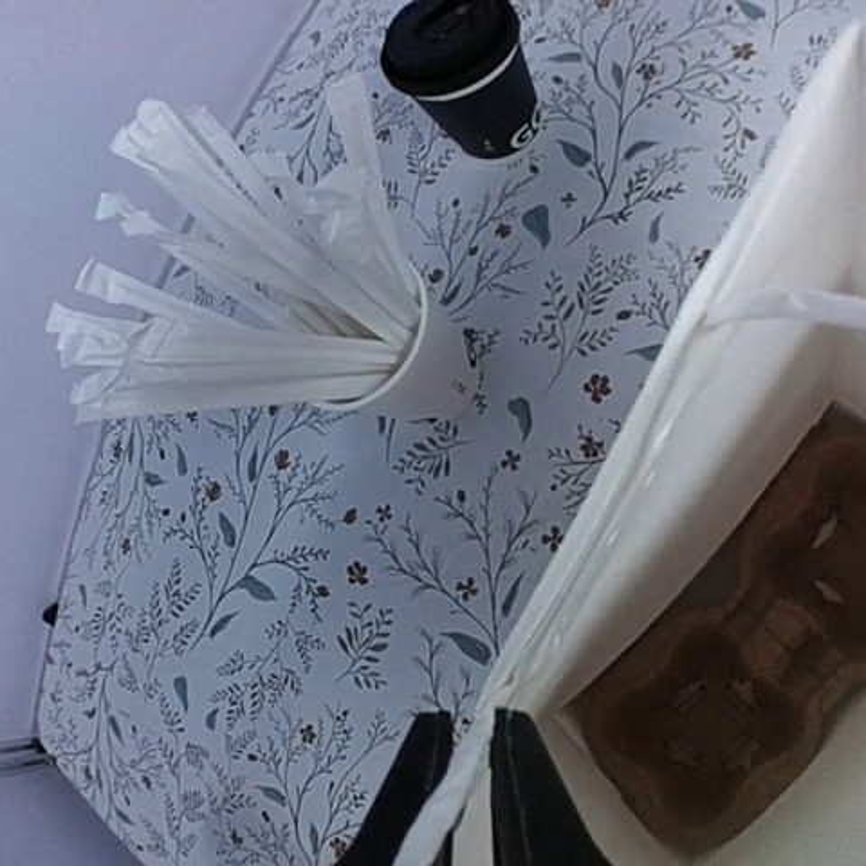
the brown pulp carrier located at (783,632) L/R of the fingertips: right
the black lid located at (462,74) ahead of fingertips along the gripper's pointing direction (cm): 30.0
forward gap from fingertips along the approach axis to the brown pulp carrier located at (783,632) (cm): 12.3
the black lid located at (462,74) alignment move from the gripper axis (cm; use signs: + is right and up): [-0.6, 13.2]
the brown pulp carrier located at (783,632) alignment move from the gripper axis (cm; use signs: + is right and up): [14.5, -10.9]
